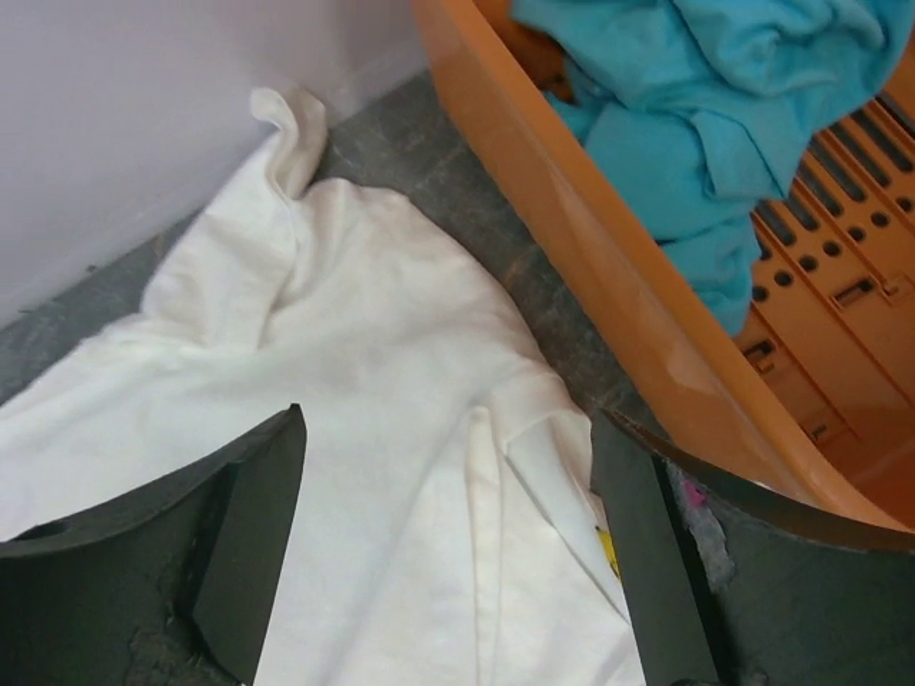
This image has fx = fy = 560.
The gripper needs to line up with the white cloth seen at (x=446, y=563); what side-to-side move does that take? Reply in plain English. Looks like 2 mm to the left.
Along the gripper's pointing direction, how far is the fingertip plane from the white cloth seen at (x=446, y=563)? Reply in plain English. 23 mm or so.
